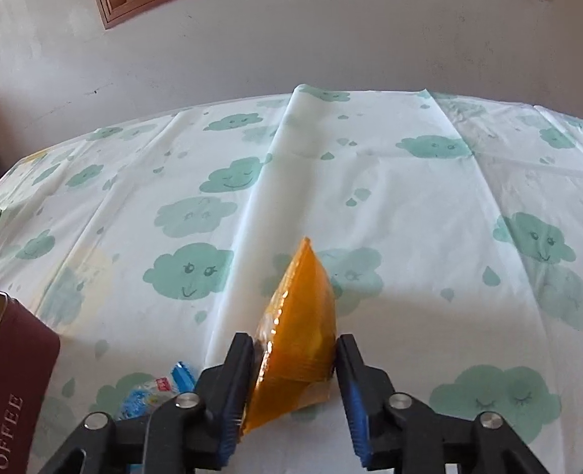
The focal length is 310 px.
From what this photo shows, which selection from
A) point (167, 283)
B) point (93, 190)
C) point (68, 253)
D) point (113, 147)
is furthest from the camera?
point (113, 147)

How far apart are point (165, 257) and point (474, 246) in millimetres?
198

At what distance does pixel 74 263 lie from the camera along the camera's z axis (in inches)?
8.25

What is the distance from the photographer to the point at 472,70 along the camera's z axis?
2.549 feet

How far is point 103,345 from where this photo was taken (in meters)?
0.153

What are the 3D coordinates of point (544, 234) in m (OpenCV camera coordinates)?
(0.173, -0.006, 0.160)

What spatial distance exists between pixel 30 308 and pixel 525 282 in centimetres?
35.5

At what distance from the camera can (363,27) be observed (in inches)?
30.69

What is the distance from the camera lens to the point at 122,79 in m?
1.006

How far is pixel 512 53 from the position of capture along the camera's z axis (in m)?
0.685

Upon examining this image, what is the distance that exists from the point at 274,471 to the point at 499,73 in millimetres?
1148

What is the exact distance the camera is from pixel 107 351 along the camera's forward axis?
0.492 feet

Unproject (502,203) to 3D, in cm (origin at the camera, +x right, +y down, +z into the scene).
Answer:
(15.1, -2.7, 18.5)

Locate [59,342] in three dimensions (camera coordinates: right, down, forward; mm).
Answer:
(-156, 67, 156)

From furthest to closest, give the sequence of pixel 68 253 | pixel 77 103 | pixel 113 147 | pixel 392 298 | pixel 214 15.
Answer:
pixel 77 103, pixel 214 15, pixel 113 147, pixel 68 253, pixel 392 298

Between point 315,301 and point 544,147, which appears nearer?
point 315,301

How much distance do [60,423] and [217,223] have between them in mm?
171

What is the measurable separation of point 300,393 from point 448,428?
0.049m

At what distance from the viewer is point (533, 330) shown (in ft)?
0.391

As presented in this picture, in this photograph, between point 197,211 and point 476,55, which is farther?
point 476,55

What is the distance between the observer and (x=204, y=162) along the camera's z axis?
0.276m

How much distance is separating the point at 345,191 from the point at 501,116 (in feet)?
0.801

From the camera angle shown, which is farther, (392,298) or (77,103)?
(77,103)
